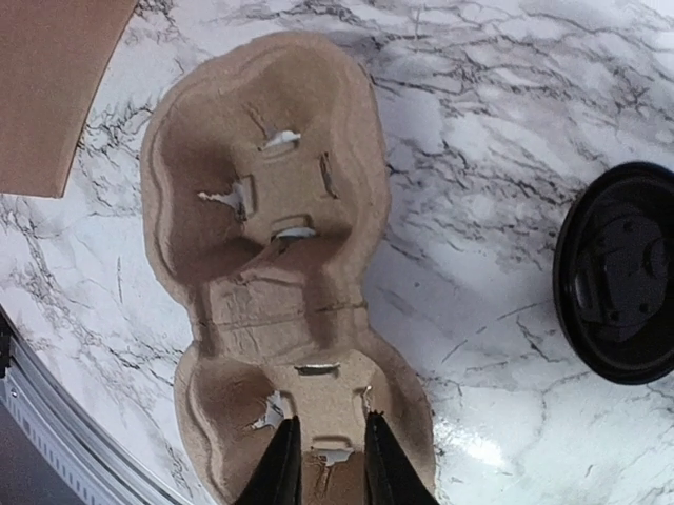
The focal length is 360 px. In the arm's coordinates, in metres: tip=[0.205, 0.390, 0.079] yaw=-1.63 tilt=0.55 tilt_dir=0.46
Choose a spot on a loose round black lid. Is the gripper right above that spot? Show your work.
Loose round black lid: pixel (621, 285)
Going straight down, the gripper lands at: (373, 366)
Gap right in the picture ≈ 0.114 m
Gap up in the picture ≈ 0.036 m
Picture right, in the arm's axes = (cos(yaw), sin(yaw)) = (cos(-1.63), sin(-1.63)) = (-0.059, -0.998)
Picture up, in the arm's axes = (-sin(yaw), cos(yaw)) = (0.998, -0.059)
Move = gap right * picture right + gap up * picture up = 0.114 * (-0.059, -0.998) + 0.036 * (0.998, -0.059) = (0.029, -0.116) m
Target = tip + move = (0.205, 0.390) + (0.029, -0.116) = (0.234, 0.274) m
Length of the move = sqrt(0.029^2 + (-0.116)^2) = 0.120 m
Lined up (within 0.02 m)? 0.120 >= 0.02, so no
